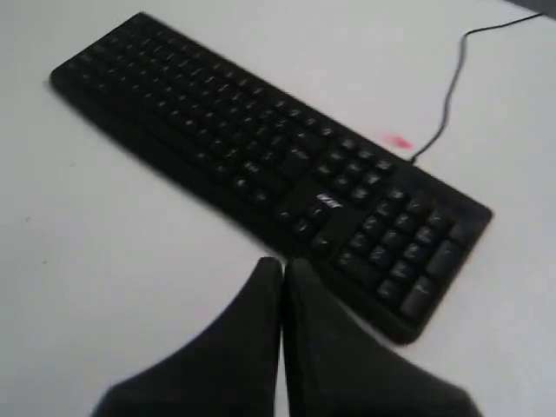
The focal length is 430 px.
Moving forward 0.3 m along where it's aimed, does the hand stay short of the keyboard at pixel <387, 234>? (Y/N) N
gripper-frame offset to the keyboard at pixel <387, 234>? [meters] 0.09 right, 0.08 down and 0.21 forward
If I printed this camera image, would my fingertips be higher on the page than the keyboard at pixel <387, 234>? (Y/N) N
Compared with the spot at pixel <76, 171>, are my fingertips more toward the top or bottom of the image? bottom
